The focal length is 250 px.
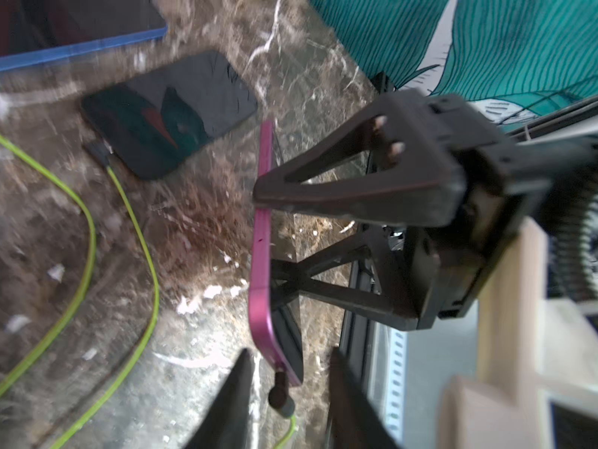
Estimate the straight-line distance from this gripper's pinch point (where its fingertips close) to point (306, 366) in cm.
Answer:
17.8

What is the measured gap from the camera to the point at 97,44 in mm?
180

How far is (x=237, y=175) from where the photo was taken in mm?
246

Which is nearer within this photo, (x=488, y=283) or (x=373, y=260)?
(x=488, y=283)

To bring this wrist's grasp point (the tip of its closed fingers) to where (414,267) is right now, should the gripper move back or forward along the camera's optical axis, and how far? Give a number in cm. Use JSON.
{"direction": "forward", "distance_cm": 4.5}

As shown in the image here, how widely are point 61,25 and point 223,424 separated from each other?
25.6cm

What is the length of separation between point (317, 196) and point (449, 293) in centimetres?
8.3

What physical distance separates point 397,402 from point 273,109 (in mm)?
372

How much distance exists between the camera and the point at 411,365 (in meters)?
0.363

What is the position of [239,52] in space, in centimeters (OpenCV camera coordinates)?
(-6.9, -18.5, 28.1)

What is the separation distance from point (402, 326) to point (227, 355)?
13.8cm

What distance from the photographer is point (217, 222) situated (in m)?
0.223

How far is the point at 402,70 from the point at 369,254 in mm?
485

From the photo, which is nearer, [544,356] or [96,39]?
[544,356]

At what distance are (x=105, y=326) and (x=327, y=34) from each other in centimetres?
47.6

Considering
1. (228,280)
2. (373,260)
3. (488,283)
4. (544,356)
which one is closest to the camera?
(544,356)

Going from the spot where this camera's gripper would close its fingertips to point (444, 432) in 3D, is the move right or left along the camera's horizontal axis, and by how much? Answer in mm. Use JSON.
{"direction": "right", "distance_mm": 52}

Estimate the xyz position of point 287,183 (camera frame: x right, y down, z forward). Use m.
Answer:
(-0.005, -0.017, 0.110)

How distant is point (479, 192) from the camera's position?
99mm

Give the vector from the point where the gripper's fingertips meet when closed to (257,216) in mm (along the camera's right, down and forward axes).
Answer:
(-15, -51, 14)

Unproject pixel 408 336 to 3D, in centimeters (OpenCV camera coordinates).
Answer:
(15.7, 15.1, 37.4)

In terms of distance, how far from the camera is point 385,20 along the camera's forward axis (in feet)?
1.476

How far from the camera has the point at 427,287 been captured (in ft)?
0.417

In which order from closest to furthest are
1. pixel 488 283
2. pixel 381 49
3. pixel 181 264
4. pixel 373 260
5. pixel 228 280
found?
pixel 488 283 < pixel 373 260 < pixel 181 264 < pixel 228 280 < pixel 381 49

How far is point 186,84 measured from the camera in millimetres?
225

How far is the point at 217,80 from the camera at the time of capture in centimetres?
24.7

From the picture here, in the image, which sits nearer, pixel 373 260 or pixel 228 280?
pixel 373 260
